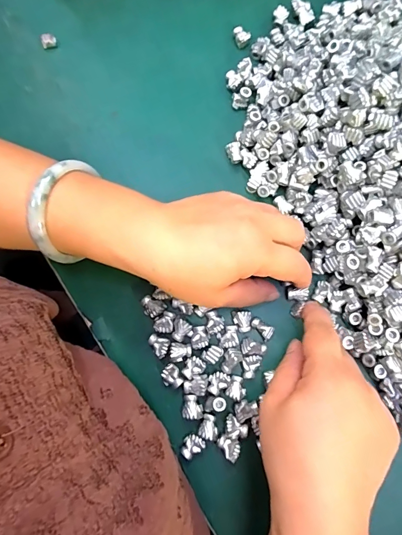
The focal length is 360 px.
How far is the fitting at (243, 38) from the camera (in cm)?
32.6
